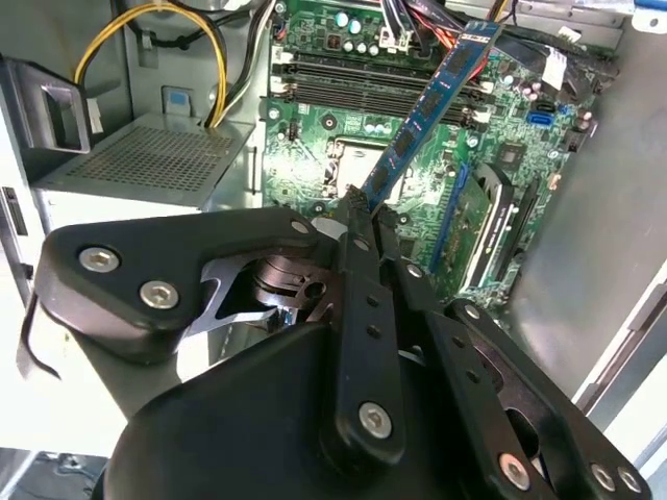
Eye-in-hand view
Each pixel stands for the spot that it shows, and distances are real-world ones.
* **the spot at pixel (247, 35) → the spot at pixel (662, 277) length:** 29 centimetres
* **depth of the spot at pixel (490, 302):** 41 centimetres
* **the spot at pixel (570, 55) depth from viewpoint:** 23 centimetres
* **the spot at pixel (24, 127) depth estimate:** 18 centimetres
